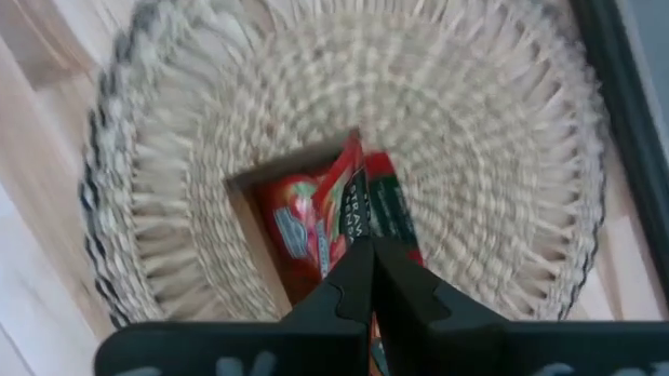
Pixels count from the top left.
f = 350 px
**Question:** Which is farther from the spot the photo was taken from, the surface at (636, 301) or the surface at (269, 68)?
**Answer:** the surface at (636, 301)

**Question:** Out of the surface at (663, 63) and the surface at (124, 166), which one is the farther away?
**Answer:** the surface at (663, 63)

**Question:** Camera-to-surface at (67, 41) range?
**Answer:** 212 mm

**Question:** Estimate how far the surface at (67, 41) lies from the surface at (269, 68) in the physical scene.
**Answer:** 122 mm

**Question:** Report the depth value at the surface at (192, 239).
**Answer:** 230 mm

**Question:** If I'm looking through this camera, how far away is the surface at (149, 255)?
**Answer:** 226 mm

